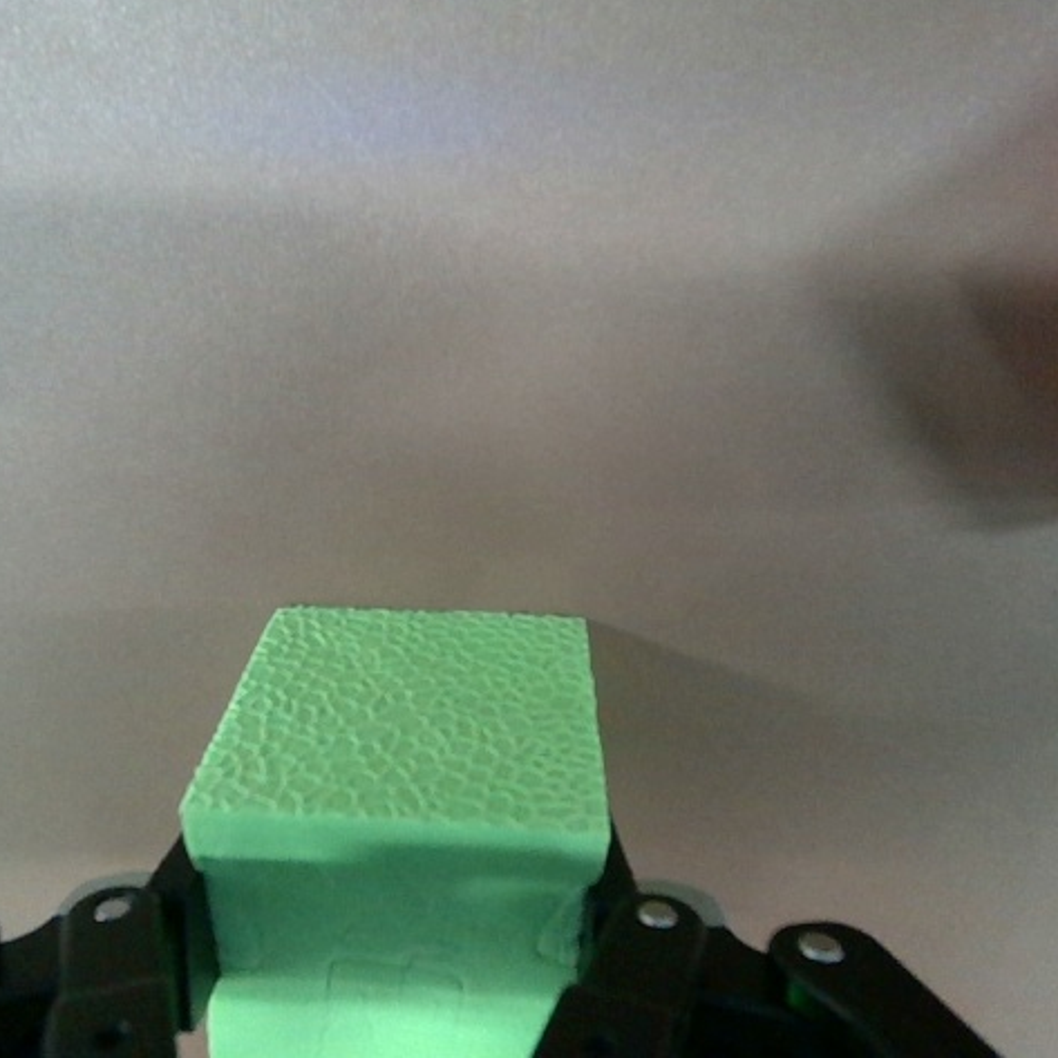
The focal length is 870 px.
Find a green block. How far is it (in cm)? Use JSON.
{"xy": [397, 801], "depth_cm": 12.1}
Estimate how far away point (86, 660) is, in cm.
18.1
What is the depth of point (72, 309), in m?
0.152
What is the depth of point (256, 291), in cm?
14.9
